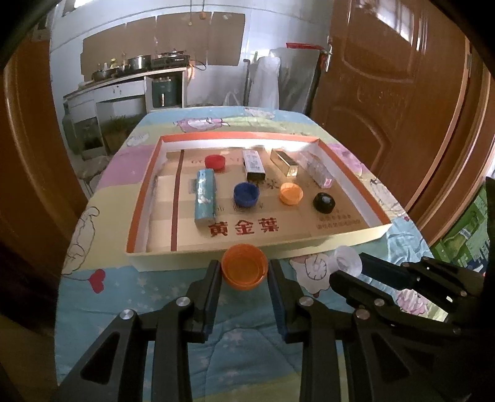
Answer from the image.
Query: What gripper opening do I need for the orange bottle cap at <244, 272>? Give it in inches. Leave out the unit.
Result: 1.1
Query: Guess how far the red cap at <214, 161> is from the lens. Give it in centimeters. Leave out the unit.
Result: 25.9
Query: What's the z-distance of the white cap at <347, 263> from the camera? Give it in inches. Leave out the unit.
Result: 5.4
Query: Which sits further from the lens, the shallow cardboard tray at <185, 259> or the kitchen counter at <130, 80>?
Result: kitchen counter
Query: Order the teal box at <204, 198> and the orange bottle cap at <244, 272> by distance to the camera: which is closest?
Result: orange bottle cap
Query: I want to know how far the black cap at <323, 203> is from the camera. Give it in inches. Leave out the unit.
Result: 9.0
